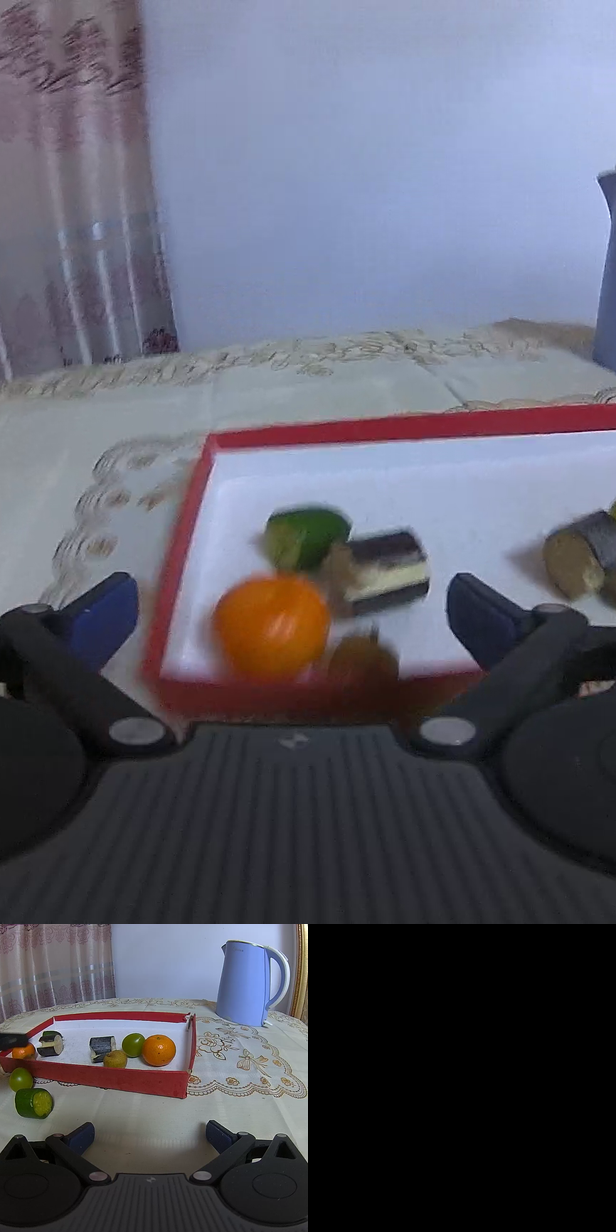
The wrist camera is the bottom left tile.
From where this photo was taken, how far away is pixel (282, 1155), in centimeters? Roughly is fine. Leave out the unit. 7
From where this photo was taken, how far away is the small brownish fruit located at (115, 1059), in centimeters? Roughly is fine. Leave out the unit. 21
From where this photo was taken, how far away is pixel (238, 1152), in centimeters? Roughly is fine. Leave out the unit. 7
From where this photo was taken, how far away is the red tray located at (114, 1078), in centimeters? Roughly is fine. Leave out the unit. 18
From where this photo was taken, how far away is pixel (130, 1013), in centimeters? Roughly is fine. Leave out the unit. 33
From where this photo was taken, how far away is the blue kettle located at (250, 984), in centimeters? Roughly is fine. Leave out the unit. 35
